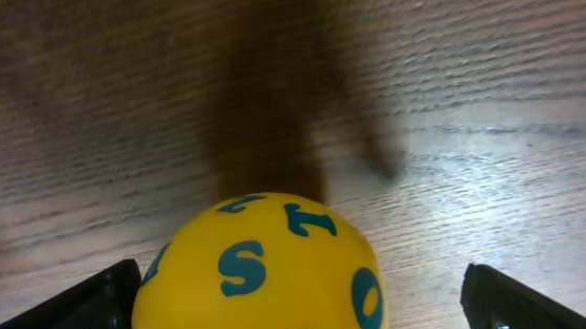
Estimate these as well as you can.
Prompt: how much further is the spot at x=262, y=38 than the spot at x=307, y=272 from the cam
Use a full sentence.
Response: The additional distance from the camera to the spot at x=262, y=38, beyond the spot at x=307, y=272, is 22 mm.

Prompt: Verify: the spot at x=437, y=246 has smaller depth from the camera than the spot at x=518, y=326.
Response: no

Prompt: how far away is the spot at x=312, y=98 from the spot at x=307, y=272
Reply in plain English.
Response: Straight-line distance, the spot at x=307, y=272 to the spot at x=312, y=98: 51 mm.

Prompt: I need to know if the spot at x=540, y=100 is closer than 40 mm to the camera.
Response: no

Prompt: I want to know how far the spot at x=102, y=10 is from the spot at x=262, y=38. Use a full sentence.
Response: The spot at x=262, y=38 lies at a distance from the spot at x=102, y=10 of about 42 mm.

